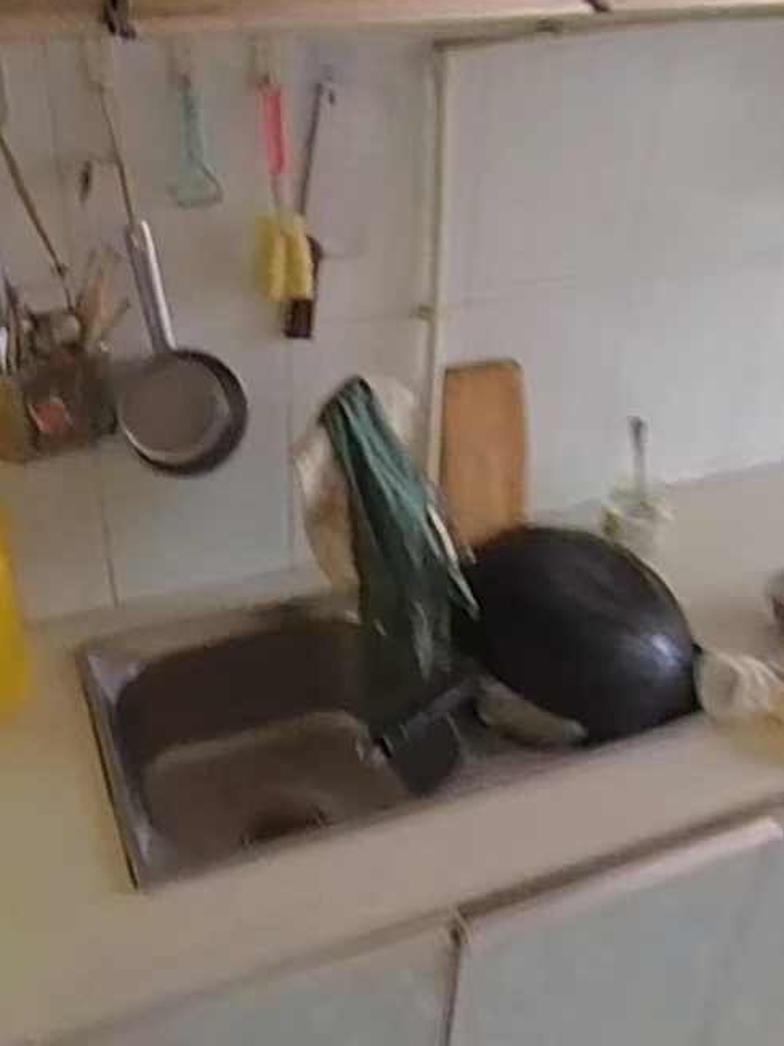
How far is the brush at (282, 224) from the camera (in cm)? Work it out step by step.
Opposite edges: (265, 84), (296, 301)
Physical size across the view ≈ 24.5 cm
Size in pixels = √((296 - 265)² + (301 - 84)²) = 219 px
Focal length ≈ 950 px
Depth = focal length · physical size / size in pixels = 950 · 24.5 / 219 = 106.3 cm
